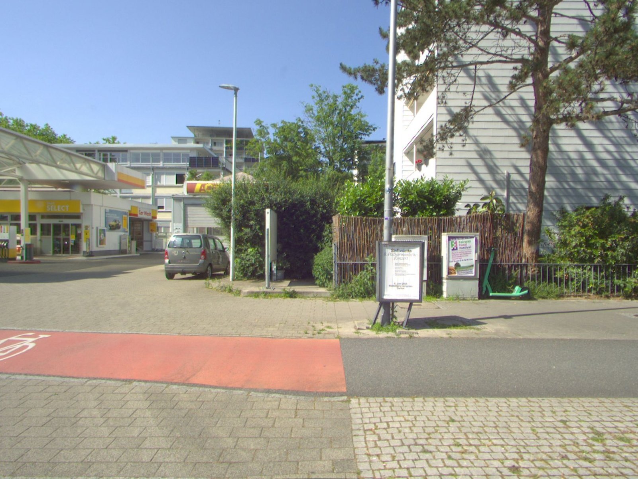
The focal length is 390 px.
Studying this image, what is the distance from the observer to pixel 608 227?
973 centimetres

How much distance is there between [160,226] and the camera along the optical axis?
45.3 meters

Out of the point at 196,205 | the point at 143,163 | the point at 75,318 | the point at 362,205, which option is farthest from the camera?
the point at 143,163

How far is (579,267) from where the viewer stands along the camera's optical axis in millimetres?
9706

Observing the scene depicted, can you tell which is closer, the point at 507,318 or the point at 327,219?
the point at 507,318

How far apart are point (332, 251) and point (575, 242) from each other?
5851 millimetres

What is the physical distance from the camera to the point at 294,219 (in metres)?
11.4

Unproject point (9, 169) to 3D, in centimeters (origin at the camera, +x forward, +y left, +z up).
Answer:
(2591, 2043, 445)

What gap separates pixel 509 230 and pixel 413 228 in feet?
7.36

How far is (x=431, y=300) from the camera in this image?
8.58m

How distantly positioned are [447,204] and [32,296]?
10199 mm

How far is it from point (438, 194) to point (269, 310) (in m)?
4.96

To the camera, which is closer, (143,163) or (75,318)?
(75,318)

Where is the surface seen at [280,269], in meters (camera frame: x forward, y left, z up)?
(11.81, 1.18, -0.88)

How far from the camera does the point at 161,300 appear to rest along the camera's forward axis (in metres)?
8.63

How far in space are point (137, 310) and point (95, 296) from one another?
2041mm

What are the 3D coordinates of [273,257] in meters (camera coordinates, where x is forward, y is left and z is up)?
(10.32, 1.20, -0.46)

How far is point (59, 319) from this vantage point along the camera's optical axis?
676cm

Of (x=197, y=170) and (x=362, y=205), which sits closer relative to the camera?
(x=362, y=205)

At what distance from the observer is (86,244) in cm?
2675

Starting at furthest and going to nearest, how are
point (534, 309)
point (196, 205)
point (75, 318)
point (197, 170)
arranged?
point (197, 170) > point (196, 205) > point (534, 309) > point (75, 318)

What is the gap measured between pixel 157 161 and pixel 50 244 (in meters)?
23.1

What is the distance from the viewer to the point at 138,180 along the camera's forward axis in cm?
2872
